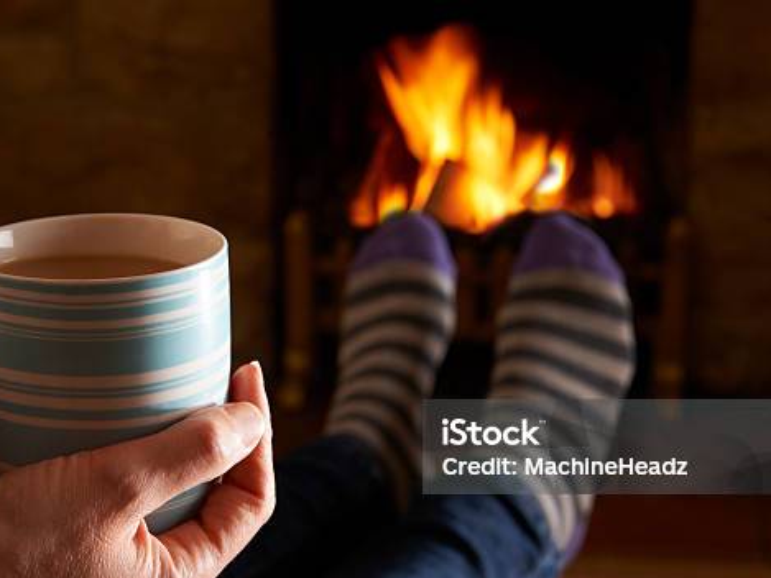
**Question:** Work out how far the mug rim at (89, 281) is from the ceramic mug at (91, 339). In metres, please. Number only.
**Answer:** 0.021

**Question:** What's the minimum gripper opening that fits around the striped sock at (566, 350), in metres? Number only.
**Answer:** 0.080

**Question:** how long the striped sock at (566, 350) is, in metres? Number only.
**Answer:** 0.201

